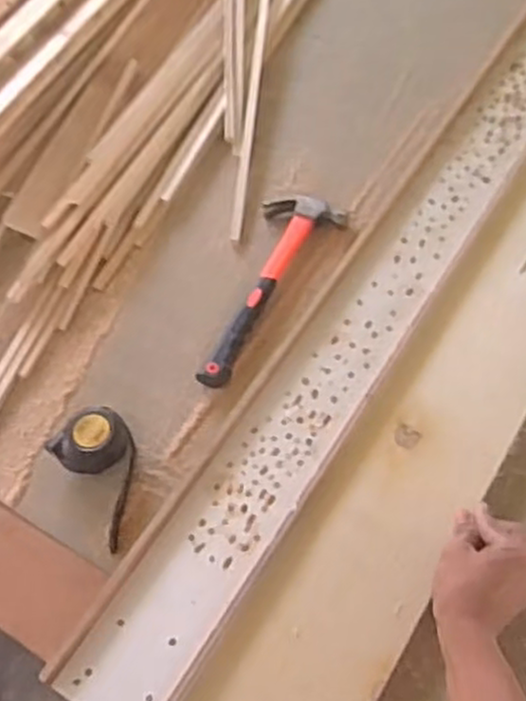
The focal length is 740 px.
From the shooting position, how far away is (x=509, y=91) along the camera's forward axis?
0.922m

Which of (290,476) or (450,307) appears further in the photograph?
(450,307)

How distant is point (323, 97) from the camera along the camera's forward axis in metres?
0.975

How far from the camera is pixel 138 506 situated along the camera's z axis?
2.314 feet

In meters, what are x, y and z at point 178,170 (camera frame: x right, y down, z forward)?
(-0.100, -0.214, 0.907)

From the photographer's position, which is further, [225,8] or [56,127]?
[225,8]

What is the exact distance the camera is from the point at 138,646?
62.3 centimetres

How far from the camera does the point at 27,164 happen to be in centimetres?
90.4

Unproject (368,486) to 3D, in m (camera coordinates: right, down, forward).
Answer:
(0.098, 0.126, 0.678)

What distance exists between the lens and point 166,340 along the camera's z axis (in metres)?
0.803

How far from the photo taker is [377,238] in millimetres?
823

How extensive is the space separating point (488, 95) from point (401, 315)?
34.3cm

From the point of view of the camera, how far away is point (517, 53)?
3.119 ft

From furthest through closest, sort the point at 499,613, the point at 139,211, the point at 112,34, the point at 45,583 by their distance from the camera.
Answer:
1. the point at 112,34
2. the point at 139,211
3. the point at 45,583
4. the point at 499,613

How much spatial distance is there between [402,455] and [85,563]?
1.019 ft

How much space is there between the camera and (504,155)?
0.868m

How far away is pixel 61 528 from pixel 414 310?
414 mm

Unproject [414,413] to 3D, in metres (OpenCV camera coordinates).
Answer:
(0.148, 0.062, 0.714)

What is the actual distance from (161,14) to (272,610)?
2.557 ft

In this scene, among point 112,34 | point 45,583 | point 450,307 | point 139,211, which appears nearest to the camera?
point 45,583

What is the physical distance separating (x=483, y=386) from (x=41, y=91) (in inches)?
24.76

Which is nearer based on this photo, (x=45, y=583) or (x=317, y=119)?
(x=45, y=583)

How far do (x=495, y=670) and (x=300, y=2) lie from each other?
894mm
